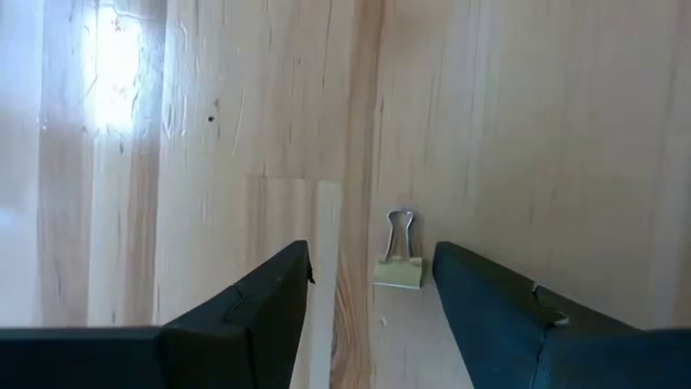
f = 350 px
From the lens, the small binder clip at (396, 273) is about eleven centimetres away.
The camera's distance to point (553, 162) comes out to ten centimetres.
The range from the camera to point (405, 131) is eleven centimetres.
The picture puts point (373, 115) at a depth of twelve centimetres.
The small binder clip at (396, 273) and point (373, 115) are five centimetres apart.
